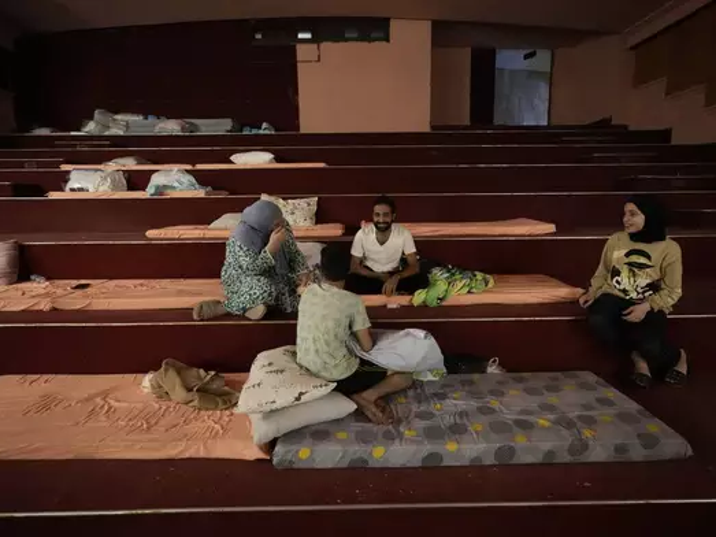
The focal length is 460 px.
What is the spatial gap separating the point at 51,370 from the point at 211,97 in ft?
16.2

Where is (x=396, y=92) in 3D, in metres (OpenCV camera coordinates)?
(0.52, -2.36, 6.10)

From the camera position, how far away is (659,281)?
1.98 metres

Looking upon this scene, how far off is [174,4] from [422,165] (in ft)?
12.6

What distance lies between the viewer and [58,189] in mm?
3920

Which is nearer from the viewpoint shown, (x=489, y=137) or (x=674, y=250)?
(x=674, y=250)

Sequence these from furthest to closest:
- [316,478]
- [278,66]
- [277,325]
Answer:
[278,66] → [277,325] → [316,478]

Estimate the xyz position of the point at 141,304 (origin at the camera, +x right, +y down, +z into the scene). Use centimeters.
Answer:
(-109, 18, 233)

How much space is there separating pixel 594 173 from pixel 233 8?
470 cm

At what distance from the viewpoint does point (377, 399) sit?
1.65 m

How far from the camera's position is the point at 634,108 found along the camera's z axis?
6.04 metres

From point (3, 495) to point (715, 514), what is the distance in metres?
2.01

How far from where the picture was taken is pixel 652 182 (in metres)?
3.60

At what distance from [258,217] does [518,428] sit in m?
1.48

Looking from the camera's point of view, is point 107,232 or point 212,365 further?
point 107,232

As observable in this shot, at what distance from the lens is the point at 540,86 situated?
9033mm

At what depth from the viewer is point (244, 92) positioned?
619 centimetres

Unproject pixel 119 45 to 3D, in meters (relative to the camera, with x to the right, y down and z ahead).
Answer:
(-3.15, -2.94, 6.12)

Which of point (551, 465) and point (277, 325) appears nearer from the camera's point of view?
point (551, 465)

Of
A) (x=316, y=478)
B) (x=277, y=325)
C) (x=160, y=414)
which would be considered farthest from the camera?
(x=277, y=325)

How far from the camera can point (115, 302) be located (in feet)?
7.64

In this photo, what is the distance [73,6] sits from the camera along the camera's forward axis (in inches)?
214

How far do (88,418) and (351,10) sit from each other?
5.59 m
